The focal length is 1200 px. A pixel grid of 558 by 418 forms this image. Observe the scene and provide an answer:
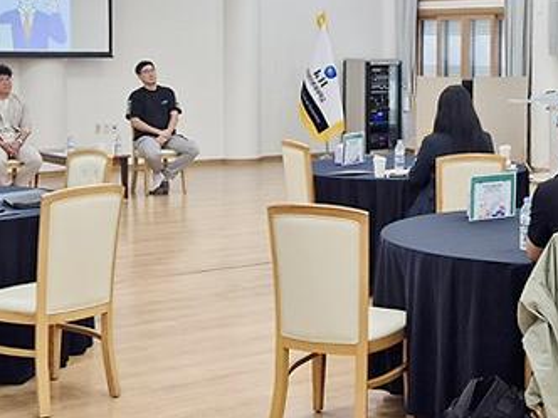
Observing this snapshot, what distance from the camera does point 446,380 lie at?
14.0ft

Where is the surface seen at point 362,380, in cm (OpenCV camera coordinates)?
(29, 60, 427)

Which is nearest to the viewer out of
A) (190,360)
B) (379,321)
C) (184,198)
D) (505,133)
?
(379,321)

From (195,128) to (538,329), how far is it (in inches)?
437

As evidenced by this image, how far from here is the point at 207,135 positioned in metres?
14.6

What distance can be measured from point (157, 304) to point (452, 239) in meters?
2.75

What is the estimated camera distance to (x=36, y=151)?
10.8m

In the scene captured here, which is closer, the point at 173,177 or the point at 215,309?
the point at 215,309

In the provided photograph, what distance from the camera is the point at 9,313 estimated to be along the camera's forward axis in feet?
16.2

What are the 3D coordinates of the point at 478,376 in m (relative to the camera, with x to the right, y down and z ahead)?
(0.69, 0.58, 4.16)

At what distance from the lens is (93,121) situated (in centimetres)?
1373

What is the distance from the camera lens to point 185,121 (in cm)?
1450

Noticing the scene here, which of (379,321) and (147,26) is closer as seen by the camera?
(379,321)

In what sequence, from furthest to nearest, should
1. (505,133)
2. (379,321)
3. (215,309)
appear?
(505,133) > (215,309) > (379,321)

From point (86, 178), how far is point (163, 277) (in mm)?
1237

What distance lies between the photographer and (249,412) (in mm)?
4900

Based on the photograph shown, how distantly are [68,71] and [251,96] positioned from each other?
2261 millimetres

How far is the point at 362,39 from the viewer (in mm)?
15666

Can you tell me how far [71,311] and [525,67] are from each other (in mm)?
9507

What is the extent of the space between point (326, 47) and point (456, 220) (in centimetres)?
978

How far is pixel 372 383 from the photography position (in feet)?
14.4

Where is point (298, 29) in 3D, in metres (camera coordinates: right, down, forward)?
(0.24, -2.26, 15.16)
